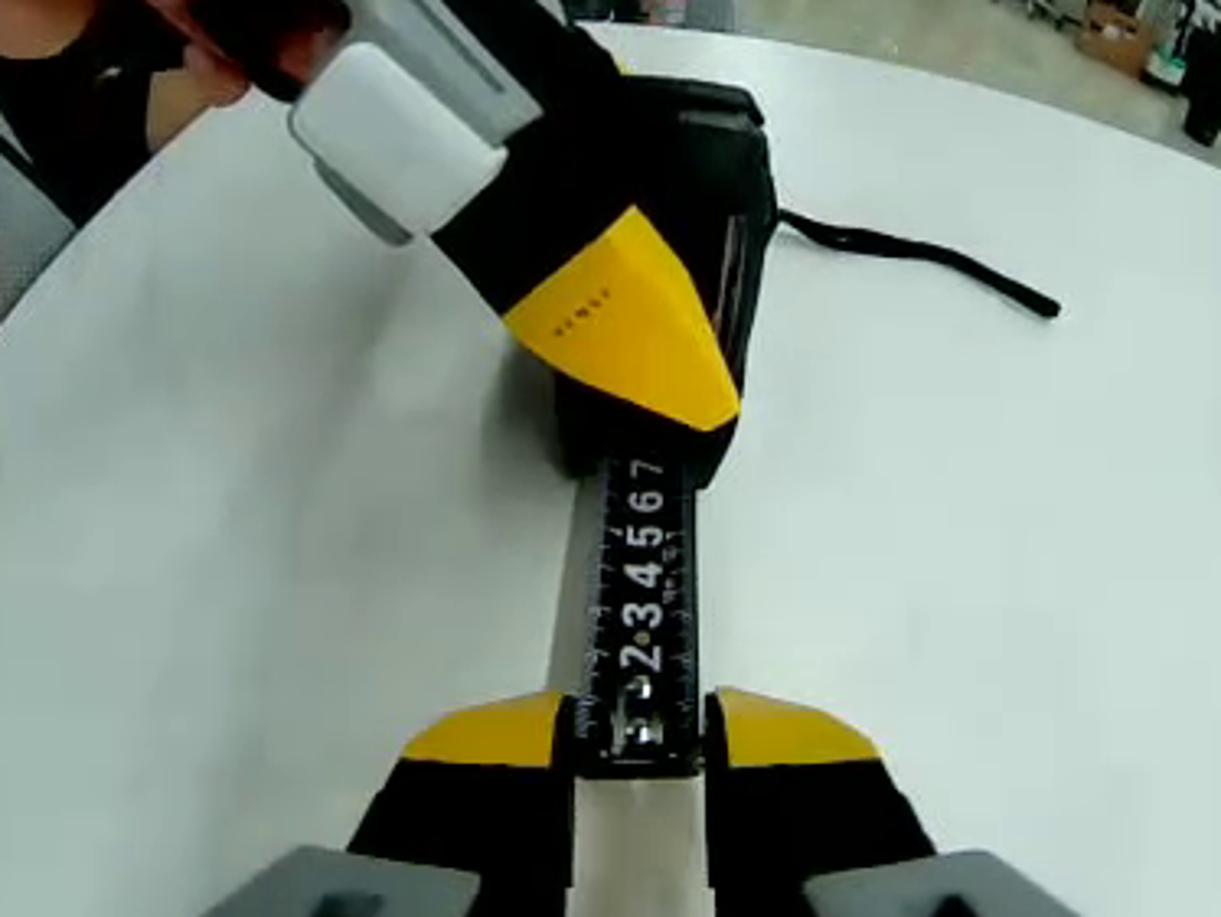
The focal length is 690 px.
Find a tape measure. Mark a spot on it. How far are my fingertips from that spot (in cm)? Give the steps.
Where the fingertips would meet: at (667, 684), depth ≈ 12.5 cm
Tape measure: at (641, 686), depth ≈ 11.9 cm
Forward = object depth - fingertip depth = 11.9 - 12.5 = -0.6 cm
Right of the fingertips ≈ -0.5 cm
Down from the fingertips ≈ -0.3 cm
Total distance = √(forward² + right² + down²) = √((-0.6)² + (-0.5)² + (-0.3)²) = 0.8 cm
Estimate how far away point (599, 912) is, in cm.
10.4
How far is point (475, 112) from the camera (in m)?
0.105
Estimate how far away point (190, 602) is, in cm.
13.8
